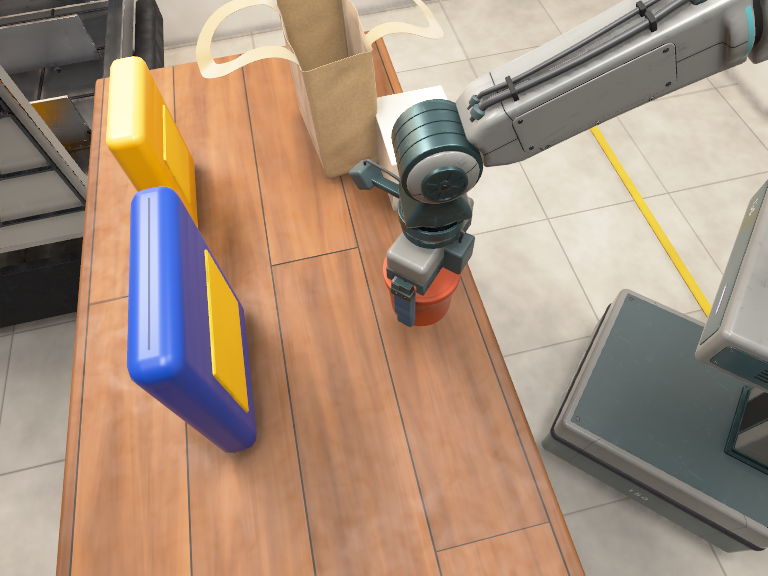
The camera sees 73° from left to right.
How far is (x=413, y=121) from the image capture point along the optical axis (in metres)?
0.433

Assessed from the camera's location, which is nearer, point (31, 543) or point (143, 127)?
point (143, 127)

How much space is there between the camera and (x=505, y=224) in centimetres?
180.1

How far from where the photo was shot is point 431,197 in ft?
1.465

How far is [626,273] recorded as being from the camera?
168.3 cm

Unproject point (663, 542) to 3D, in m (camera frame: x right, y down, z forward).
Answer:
(0.692, 0.631, 1.289)

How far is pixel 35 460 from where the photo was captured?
1.453 metres

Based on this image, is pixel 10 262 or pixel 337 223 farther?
pixel 10 262

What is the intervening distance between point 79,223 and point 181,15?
1495mm

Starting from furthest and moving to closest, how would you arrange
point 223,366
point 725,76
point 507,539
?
point 725,76
point 507,539
point 223,366

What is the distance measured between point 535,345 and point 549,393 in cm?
15.1

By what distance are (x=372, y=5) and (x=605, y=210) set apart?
1.483 metres

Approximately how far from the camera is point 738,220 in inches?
69.72

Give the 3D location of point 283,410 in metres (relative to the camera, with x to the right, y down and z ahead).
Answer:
(-0.134, 0.164, 0.696)

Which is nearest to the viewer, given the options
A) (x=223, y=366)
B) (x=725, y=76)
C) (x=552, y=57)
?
(x=552, y=57)

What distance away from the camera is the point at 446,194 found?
0.446 metres

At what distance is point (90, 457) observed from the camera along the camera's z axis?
67.4cm

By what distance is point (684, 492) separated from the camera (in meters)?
1.121

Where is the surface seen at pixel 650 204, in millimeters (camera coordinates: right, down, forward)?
(932, -292, 1820)

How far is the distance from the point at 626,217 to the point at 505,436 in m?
1.388

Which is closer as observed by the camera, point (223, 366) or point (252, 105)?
point (223, 366)

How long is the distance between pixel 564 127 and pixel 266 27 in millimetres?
2380

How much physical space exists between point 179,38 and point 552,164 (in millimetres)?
1754
